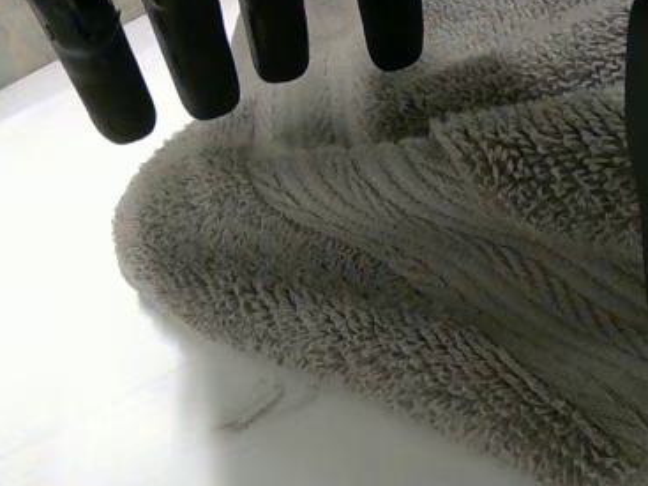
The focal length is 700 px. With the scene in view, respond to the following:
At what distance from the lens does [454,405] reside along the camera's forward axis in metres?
0.124

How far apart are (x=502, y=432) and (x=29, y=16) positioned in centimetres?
65.0

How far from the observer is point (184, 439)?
0.166m

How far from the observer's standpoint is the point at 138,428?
178 millimetres

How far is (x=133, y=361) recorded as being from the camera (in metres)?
0.204

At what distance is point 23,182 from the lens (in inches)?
15.58

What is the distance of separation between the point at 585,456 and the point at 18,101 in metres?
0.583

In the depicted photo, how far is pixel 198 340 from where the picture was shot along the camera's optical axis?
19.6 cm

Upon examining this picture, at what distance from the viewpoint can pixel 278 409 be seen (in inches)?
6.24

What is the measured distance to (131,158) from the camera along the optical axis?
344 millimetres

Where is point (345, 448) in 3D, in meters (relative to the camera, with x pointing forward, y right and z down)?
(0.139, 0.004, 0.042)

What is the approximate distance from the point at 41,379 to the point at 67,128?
260 millimetres

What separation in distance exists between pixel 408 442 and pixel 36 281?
199mm

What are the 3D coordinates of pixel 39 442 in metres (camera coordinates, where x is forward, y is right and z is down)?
(0.193, -0.076, 0.054)

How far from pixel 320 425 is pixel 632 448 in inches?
2.60

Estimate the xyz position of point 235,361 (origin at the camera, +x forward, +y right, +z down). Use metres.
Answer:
(0.181, -0.022, 0.031)

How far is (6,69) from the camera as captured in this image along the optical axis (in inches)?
26.31
